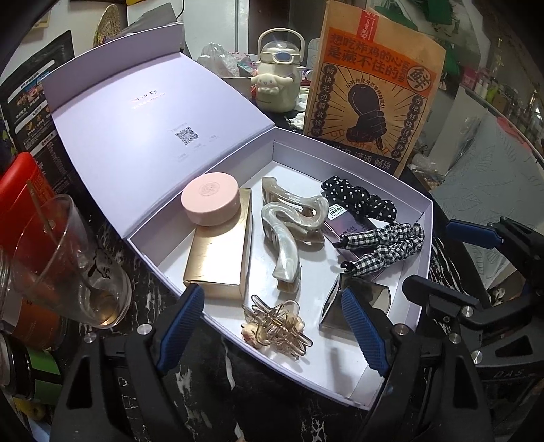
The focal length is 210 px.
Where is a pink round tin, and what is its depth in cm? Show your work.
Location: (211, 197)
Endpoints: (185, 212), (238, 186)
Size in pixels = sqrt((238 - 185)^2 + (212 - 186)^2) = 59 px
Actual size ≈ 4.8 cm
Distance from the camera = focal length * actual size / size in pixels = 210 * 4.8 / 59 = 17.1 cm
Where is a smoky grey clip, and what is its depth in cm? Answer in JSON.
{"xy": [334, 314], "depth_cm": 14.7}
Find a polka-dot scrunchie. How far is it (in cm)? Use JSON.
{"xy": [360, 201], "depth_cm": 20.0}
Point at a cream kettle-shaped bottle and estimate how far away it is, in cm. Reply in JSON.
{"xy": [277, 74], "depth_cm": 32.1}
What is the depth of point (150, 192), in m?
0.157
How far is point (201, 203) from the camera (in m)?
0.157
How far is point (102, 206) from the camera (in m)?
0.133
